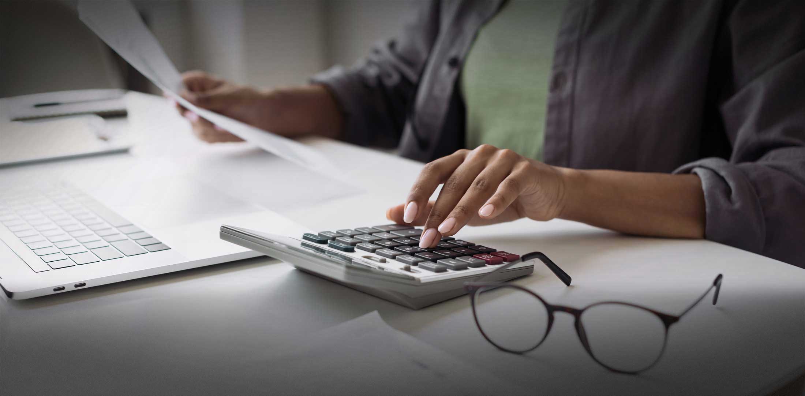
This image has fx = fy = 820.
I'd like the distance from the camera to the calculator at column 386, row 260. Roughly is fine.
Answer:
Around 0.51 m.
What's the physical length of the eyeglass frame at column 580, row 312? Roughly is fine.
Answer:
Around 0.13 m.
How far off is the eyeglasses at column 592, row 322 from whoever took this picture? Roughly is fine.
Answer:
Around 0.45 m.
